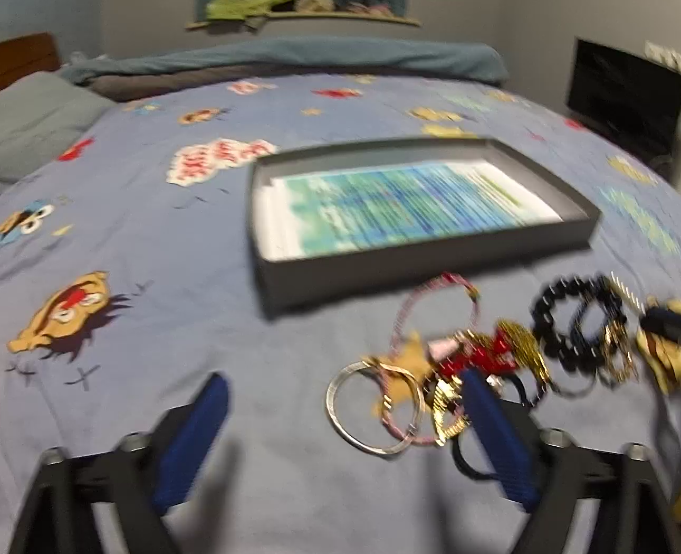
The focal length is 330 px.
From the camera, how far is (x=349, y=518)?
4.36 inches

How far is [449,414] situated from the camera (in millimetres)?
147

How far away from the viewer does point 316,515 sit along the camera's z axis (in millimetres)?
111

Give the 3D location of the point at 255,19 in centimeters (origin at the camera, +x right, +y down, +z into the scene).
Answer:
(-57.1, -170.4, 159.9)

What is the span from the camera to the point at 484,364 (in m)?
0.16

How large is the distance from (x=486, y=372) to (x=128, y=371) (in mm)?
198

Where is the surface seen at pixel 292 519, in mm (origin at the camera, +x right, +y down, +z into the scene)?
(-21, 103, 109)

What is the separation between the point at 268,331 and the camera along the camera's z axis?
7.21 inches

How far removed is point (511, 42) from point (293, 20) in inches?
61.36

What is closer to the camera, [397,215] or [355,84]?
[397,215]

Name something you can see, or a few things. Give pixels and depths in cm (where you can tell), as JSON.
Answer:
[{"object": "box", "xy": [293, 277], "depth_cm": 18.2}, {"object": "silver bangle", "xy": [372, 412]}]

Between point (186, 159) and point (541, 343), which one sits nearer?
point (541, 343)

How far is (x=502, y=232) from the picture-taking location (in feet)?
0.66

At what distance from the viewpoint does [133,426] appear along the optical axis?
12.5 cm

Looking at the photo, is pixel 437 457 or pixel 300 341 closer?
pixel 437 457

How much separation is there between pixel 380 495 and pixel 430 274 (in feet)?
0.45

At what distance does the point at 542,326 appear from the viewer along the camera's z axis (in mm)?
172

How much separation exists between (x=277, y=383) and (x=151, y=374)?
7.1 centimetres
